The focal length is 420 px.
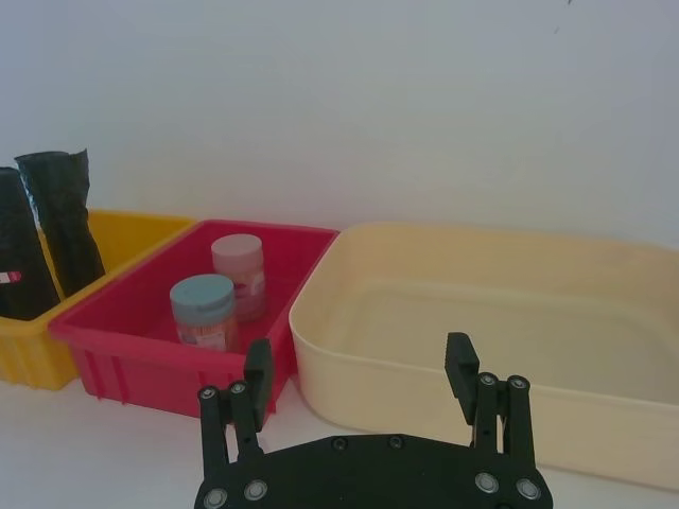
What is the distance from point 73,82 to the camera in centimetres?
55.1

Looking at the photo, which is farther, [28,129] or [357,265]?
[28,129]

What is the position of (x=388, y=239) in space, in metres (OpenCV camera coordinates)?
(0.057, -0.017, 0.490)

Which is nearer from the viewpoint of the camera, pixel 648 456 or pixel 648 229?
pixel 648 456

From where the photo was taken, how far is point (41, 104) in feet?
1.887

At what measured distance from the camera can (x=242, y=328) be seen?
1.398ft

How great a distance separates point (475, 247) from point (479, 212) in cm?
5.1

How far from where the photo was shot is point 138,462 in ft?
0.940

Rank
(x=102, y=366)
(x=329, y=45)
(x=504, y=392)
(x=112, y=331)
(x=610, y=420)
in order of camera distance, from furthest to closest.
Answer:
(x=329, y=45), (x=112, y=331), (x=102, y=366), (x=610, y=420), (x=504, y=392)

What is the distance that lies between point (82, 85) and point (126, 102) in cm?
6.7

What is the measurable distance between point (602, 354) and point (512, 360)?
0.087m

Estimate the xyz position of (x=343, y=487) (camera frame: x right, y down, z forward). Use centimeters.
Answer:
(0.1, 5.6, 10.0)

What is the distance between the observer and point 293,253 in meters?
0.495

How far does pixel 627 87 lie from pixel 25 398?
62.0cm

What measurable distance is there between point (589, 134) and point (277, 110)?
34.8 centimetres

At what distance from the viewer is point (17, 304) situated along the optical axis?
38.0 cm

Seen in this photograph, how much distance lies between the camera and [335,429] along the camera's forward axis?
31.2cm

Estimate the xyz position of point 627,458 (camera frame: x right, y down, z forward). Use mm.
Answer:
(178, 127, 257)

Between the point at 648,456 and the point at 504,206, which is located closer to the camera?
the point at 648,456

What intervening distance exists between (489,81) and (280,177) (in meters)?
0.267

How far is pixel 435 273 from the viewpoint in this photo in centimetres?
49.3

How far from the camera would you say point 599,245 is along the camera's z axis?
440mm

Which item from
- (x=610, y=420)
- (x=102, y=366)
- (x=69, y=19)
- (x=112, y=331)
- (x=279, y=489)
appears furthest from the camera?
(x=69, y=19)
